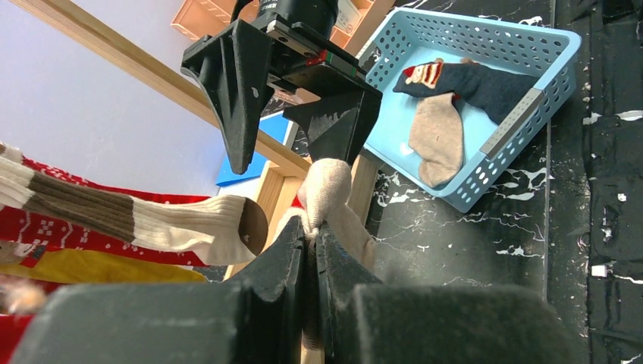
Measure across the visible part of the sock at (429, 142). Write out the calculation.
Real size ≈ 7.2 cm
Edge pixels: (409, 147), (462, 135)
Size in the image = √((462 − 409)² + (147 − 135)²) = 54 px
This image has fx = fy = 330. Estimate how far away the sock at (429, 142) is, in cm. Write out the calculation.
Depth = focal length × real size / size in the image = 330 × 7.2 / 54 = 44.0 cm
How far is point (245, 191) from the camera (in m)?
0.746
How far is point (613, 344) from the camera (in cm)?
27.7
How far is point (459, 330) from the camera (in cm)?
3.1
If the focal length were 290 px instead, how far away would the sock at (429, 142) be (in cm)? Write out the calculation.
Depth = focal length × real size / size in the image = 290 × 7.2 / 54 = 38.7 cm
